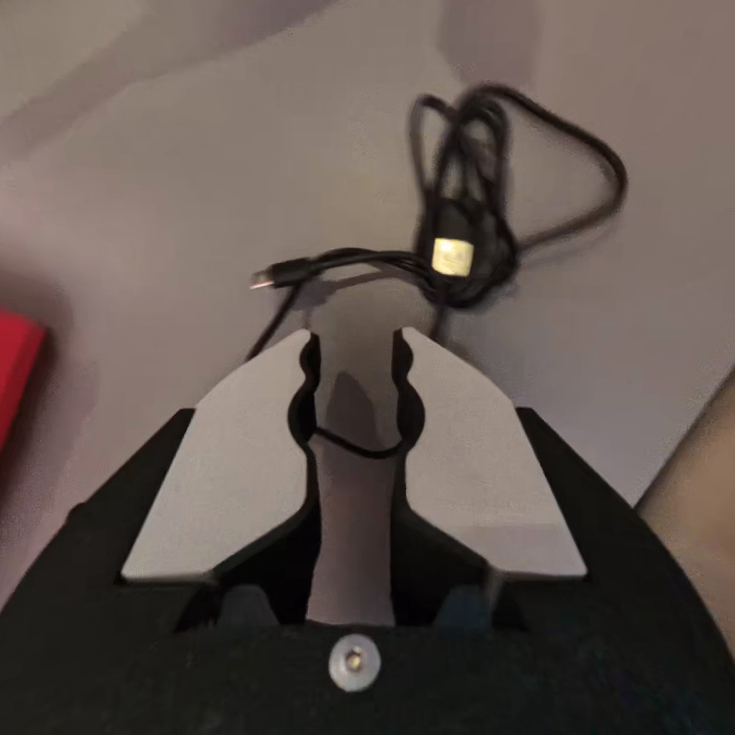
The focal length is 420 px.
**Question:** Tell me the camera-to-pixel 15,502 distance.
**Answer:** 19.4 cm.

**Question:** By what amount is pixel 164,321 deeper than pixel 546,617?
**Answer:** 12.8 cm.

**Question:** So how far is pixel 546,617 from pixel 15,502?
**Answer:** 23.3 cm.

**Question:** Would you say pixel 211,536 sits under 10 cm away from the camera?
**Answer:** Yes.

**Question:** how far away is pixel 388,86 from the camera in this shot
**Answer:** 17.1 cm.

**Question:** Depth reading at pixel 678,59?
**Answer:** 15.2 cm.

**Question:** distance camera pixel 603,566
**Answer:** 6.4 cm.

